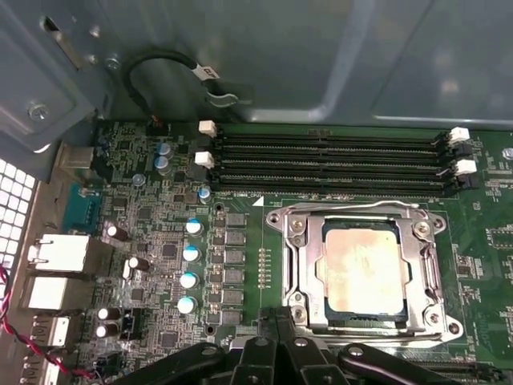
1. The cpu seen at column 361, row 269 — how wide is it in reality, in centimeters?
around 4.4 centimeters
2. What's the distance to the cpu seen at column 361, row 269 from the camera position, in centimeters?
around 16.6 centimeters
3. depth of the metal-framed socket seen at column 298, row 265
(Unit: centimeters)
around 16.9 centimeters
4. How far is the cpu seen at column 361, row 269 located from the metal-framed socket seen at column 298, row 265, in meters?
around 0.032 meters
